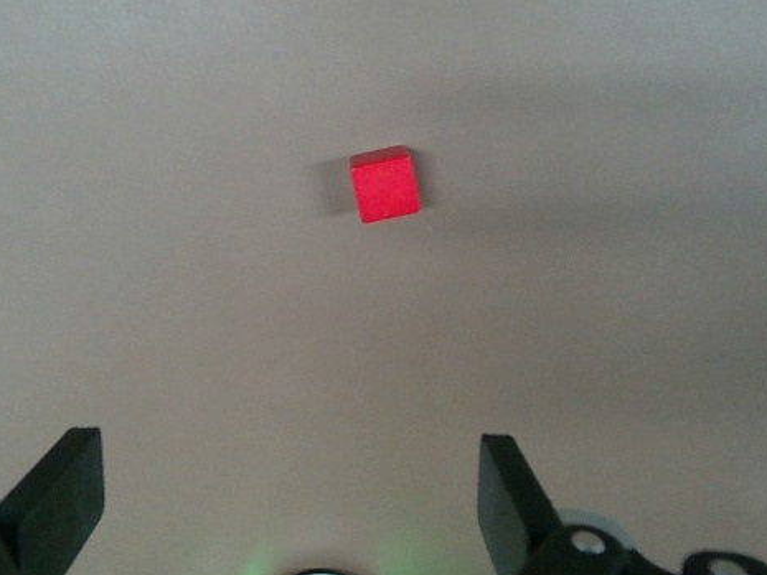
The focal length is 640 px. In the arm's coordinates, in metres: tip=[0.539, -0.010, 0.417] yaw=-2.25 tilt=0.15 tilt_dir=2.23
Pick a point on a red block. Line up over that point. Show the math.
Red block: at (385, 185)
Where the gripper would land: (335, 193)
Error right in the picture ≈ 0.042 m
Error up in the picture ≈ 0.013 m
Picture right, in the arm's axes = (cos(yaw), sin(yaw)) = (cos(-2.25), sin(-2.25)) = (-0.628, -0.778)
Picture up, in the arm's axes = (-sin(yaw), cos(yaw)) = (0.778, -0.628)
Move = error right * picture right + error up * picture up = 0.042 * (-0.628, -0.778) + 0.013 * (0.778, -0.628) = (-0.016, -0.041) m
New position = tip + move = (0.539, -0.010) + (-0.016, -0.041) = (0.523, -0.051) m
Length of the move = sqrt((-0.016)^2 + (-0.041)^2) = 0.044 m
Lined up before moving (within 0.02 m)? 0.044 >= 0.02, so no
